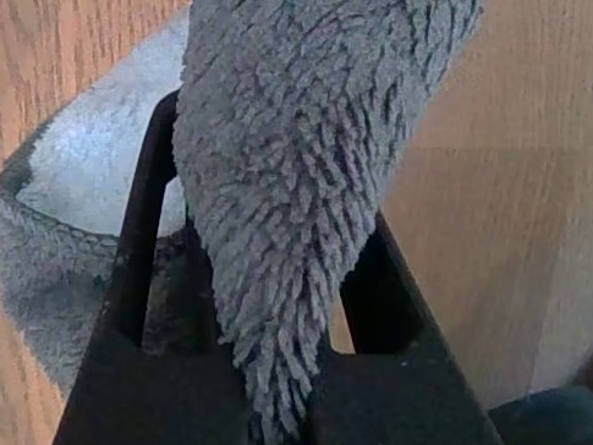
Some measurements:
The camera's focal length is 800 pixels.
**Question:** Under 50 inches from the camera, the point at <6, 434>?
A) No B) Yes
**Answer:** B

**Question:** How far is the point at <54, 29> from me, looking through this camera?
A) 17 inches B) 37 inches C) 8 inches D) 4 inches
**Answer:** A

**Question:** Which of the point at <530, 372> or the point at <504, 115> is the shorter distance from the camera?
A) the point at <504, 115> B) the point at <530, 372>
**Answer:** A

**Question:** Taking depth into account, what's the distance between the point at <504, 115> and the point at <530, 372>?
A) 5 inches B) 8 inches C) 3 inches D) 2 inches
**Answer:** B

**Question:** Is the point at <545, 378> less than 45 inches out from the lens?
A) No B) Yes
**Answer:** B

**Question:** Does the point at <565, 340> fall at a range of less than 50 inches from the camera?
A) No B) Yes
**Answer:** B

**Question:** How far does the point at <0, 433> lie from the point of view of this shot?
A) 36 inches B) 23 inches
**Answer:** B

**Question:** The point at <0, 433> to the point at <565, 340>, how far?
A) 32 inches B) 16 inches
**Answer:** B

